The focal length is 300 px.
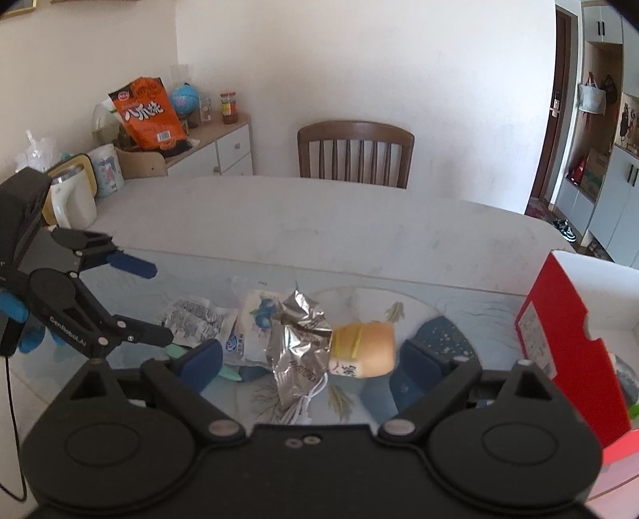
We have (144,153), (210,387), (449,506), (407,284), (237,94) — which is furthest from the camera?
(237,94)

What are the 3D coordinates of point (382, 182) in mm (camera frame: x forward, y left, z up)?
(1180, -289, 378)

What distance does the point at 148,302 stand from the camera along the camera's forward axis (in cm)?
34.1

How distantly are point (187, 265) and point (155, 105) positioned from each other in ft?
1.749

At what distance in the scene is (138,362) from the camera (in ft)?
0.881

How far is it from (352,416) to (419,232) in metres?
0.328

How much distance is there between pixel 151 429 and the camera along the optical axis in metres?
0.048

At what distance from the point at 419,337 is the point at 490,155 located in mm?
1120

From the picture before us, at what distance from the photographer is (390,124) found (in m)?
1.064

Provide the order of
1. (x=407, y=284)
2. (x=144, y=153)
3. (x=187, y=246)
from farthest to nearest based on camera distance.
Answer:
(x=144, y=153) → (x=187, y=246) → (x=407, y=284)

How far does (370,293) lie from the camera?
0.355 metres

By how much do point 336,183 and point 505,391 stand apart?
1.937 feet

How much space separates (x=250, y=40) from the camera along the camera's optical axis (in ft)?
3.039

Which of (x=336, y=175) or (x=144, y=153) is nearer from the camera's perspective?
(x=144, y=153)

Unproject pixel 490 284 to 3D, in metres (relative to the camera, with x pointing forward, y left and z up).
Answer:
(0.362, -0.248, -0.016)

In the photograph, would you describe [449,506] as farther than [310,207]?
No

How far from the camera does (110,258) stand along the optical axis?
254mm

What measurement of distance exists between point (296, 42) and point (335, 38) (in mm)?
153

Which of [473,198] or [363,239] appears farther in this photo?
[473,198]

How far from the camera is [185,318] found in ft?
1.017

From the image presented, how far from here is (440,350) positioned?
28.5cm

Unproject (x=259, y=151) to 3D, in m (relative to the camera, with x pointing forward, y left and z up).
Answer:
(1.255, 0.244, 0.550)

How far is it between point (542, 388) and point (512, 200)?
4.590ft
